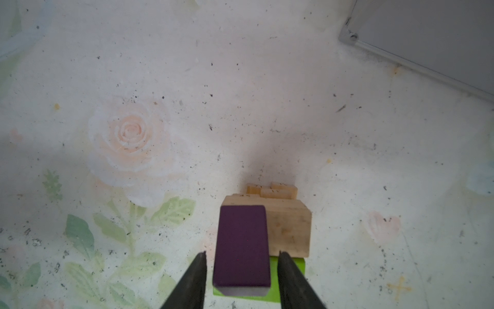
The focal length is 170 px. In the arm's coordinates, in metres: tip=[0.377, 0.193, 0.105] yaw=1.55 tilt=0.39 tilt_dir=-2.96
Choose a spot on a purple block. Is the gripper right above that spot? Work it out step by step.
Purple block: at (240, 273)
Where the gripper would land: (240, 262)
Gap right in the picture ≈ 0.000 m
Gap up in the picture ≈ -0.001 m
Picture right, in the arm's axes = (cos(yaw), sin(yaw)) = (cos(1.55), sin(1.55)) = (0.021, 1.000)
Picture up, in the arm's axes = (-sin(yaw), cos(yaw)) = (-1.000, 0.021)
Move = gap right × picture right + gap up × picture up = 0.000 × (0.021, 1.000) + (-0.001) × (-1.000, 0.021) = (0.001, 0.000) m
New position = tip + move = (0.377, 0.193) + (0.001, 0.000) = (0.378, 0.193) m
Length of the move = √(0.001² + 0.000²) = 0.001 m
Lined up (within 0.02 m)? 0.001 < 0.02, so yes
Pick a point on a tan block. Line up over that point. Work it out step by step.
Tan block: at (289, 216)
Where the gripper would land: (240, 262)
Gap right in the picture ≈ 0.030 m
Gap up in the picture ≈ 0.018 m
Picture right, in the arm's axes = (cos(yaw), sin(yaw)) = (cos(1.55), sin(1.55)) = (0.021, 1.000)
Picture up, in the arm's axes = (-sin(yaw), cos(yaw)) = (-1.000, 0.021)
Move = gap right × picture right + gap up × picture up = 0.030 × (0.021, 1.000) + 0.018 × (-1.000, 0.021) = (-0.017, 0.030) m
New position = tip + move = (0.377, 0.193) + (-0.017, 0.030) = (0.360, 0.223) m
Length of the move = √((-0.017)² + 0.030²) = 0.034 m
Already lined up (within 0.02 m)? 0.034 ≥ 0.02, so no
